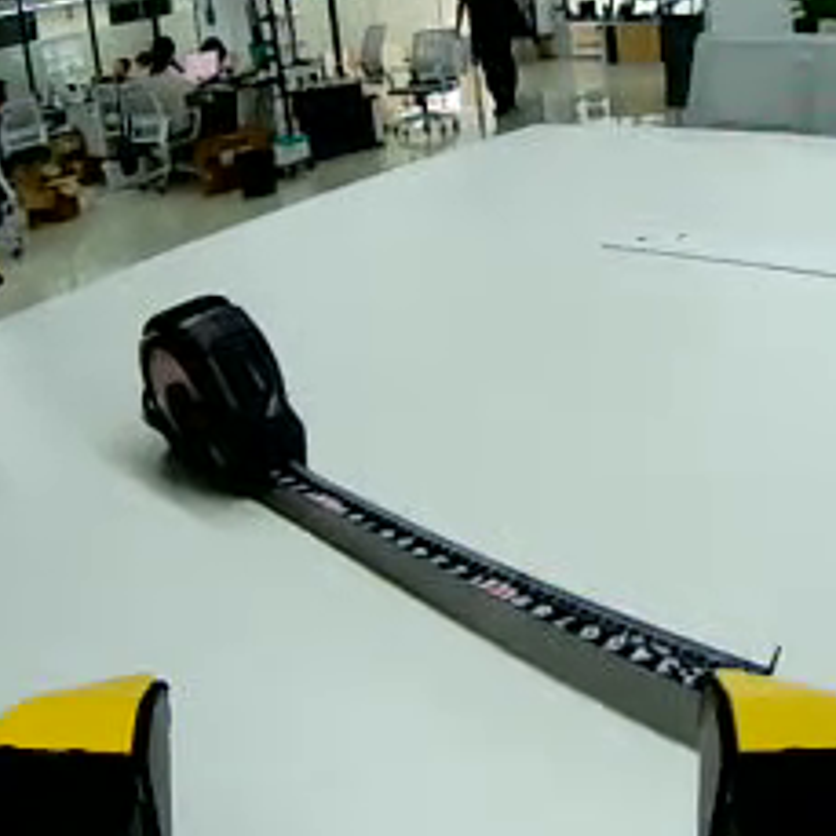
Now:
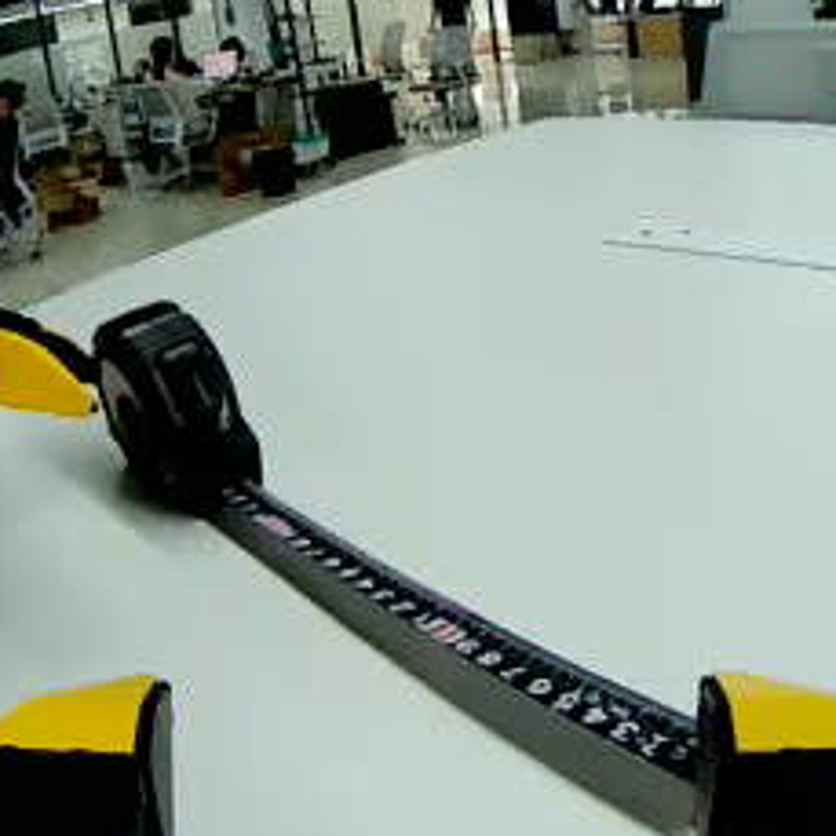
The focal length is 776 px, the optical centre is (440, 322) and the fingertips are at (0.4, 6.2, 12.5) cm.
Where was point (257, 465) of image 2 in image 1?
[302, 448]
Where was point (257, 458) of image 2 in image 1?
[302, 441]
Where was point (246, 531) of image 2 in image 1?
[298, 508]
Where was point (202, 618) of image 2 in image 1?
[262, 588]
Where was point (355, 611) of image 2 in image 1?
[412, 576]
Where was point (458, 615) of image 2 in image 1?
[508, 576]
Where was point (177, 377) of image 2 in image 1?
[232, 365]
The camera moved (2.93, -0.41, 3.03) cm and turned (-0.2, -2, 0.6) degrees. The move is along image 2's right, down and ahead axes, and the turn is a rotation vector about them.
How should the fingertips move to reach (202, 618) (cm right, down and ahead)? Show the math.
Same point in image 1: (262, 588)
Lens distortion: too large to triangulate
Depth by eye ≈ 26.4 cm
Right of the camera ≈ -8.8 cm
Down from the camera ≈ 11.0 cm
Offset = (right, down, depth) − fingertips = (-8.8, 11.0, 26.4) − (0.4, 6.2, 12.5) = (-9.2, 4.8, 13.9) cm
Between the fingers? no
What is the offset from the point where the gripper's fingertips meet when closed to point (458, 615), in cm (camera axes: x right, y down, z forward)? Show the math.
Same point in image 1: (508, 576)
Lens distortion: small
With the camera's turn undone = (508, 576) rotated by (0.2, 2, -0.6) degrees = (538, 573)
Parallax in x = 538 − 458 = 80 px
Pixels from centre = 538 − 440 = 98 px
Depth = (focal length × move right − pixels from centre × move ahead) / parallax = (776 × 2.93 − 98 × 3.03) / 80 = (2273.68 − 296.94) / 80 = 1976.74 / 80 = 24.7 cm
Right of the camera ≈ 0.6 cm
Down from the camera ≈ 9.8 cm
Offset = (right, down, depth) − fingertips = (0.6, 9.8, 24.7) − (0.4, 6.2, 12.5) = (0.2, 3.6, 12.2) cm
Between the fingers? no
